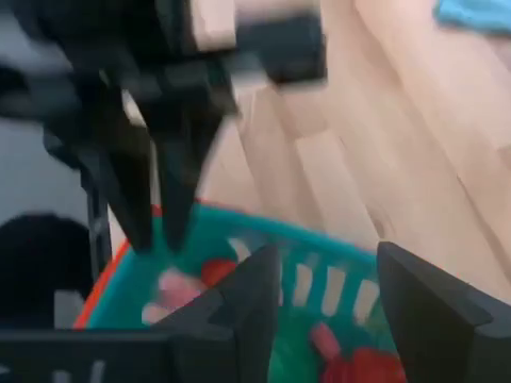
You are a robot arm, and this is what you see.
The fingertips would draw level with the teal slotted plastic tupperware after a forward move of 0.104 m.
The up/down move of the end effector in its own frame that lines it up with the teal slotted plastic tupperware is 0.073 m down.
